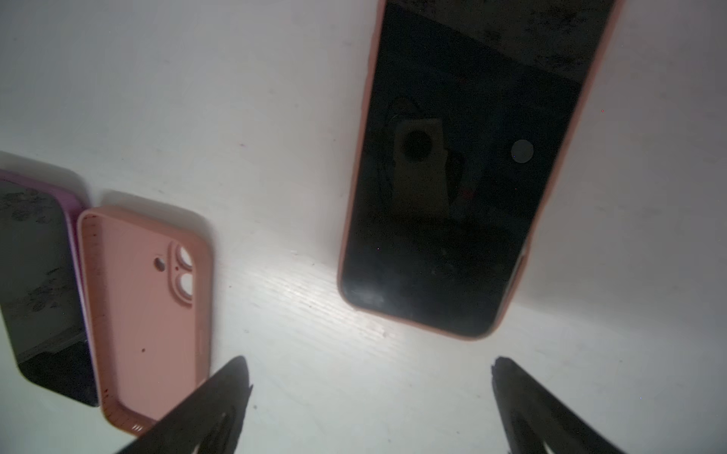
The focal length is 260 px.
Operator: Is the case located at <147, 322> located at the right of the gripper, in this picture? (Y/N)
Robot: N
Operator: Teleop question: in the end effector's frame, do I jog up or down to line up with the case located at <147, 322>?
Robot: down
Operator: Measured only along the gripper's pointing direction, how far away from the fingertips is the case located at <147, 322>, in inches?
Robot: 2.0 in
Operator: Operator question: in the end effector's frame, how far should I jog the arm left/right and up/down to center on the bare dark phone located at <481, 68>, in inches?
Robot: 1.5 in to the right, 3.7 in up
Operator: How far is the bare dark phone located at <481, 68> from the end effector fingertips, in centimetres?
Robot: 10.9 cm
